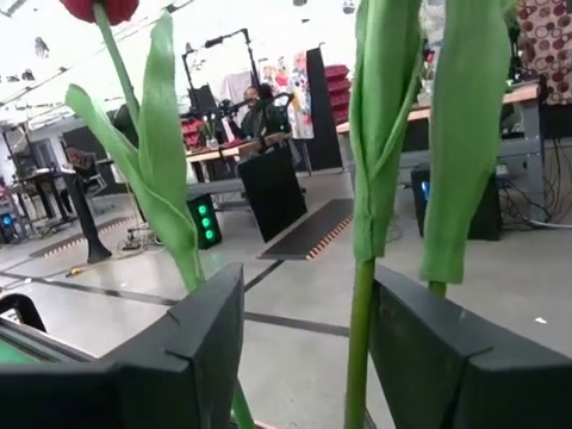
Q1. Of the green stem at [365, 274] and point [5, 252], is the latter farther from the camera? Write 1 for yes and 0 for no.
A1. 1

